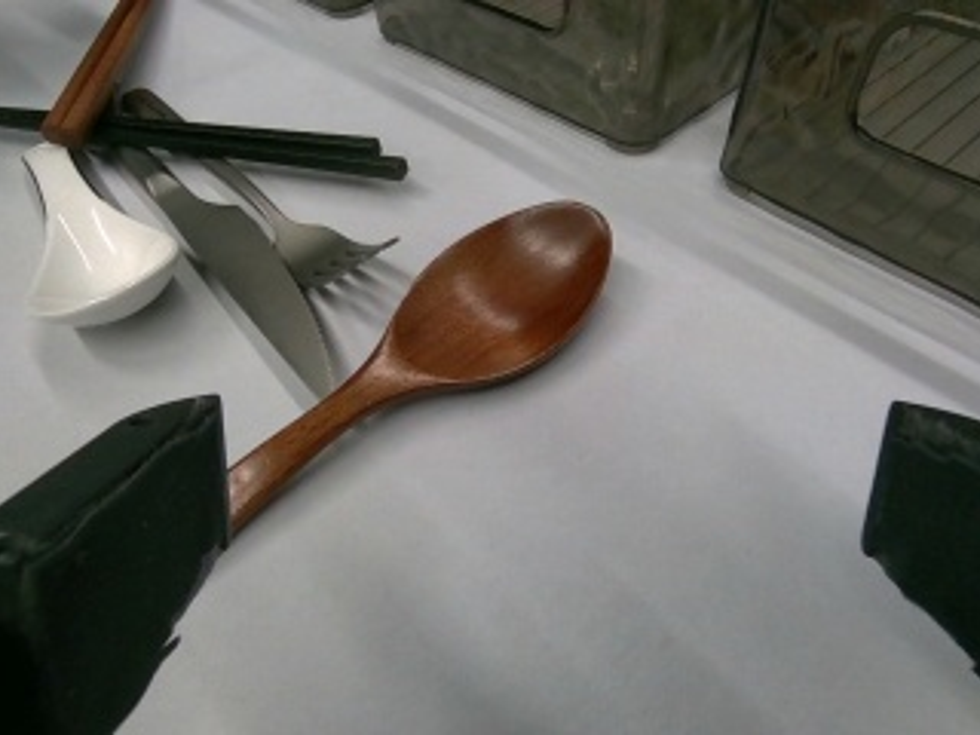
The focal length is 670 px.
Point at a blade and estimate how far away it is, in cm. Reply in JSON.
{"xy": [222, 234], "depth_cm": 20.9}
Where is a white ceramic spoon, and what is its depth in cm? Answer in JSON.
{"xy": [111, 255], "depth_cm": 19.2}
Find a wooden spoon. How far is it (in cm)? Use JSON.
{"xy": [497, 301], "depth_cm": 17.0}
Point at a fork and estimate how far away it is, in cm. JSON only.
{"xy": [323, 252], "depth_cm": 20.2}
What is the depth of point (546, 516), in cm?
14.5
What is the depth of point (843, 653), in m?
0.12
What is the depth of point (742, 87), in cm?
18.9
